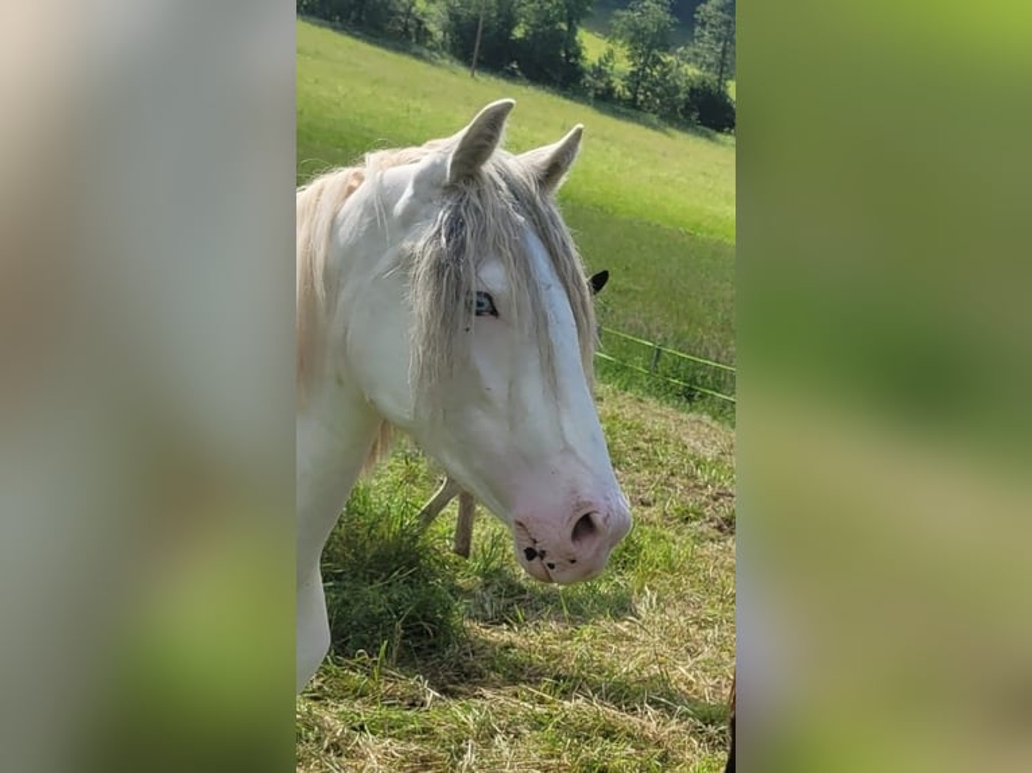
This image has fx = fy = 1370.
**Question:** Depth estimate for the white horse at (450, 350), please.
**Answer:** 1.82 m

